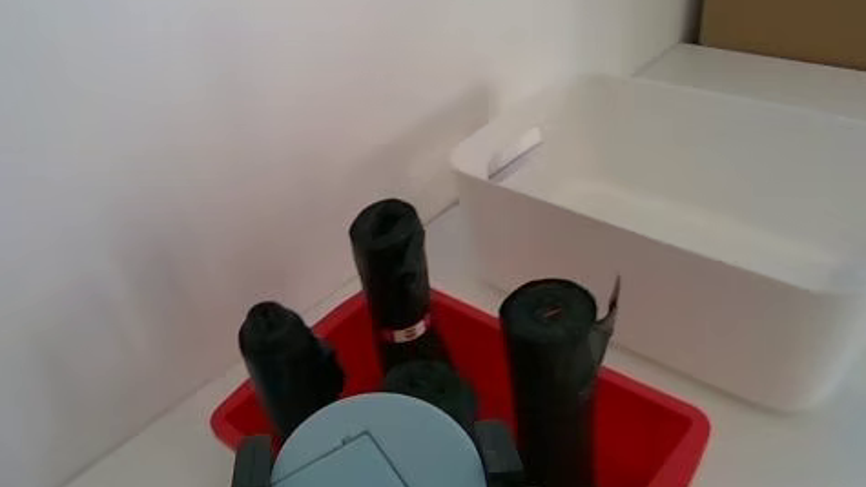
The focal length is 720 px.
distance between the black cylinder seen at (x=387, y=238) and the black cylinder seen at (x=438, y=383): 11.9 centimetres.
